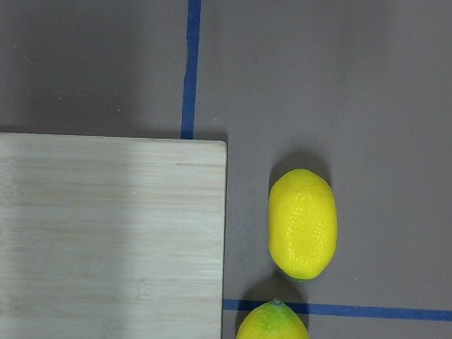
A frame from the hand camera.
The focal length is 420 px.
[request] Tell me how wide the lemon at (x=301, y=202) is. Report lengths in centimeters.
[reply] 5.0 centimeters
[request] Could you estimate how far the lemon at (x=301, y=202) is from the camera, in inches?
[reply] 12.2 inches
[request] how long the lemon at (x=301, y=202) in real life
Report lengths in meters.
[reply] 0.082 meters
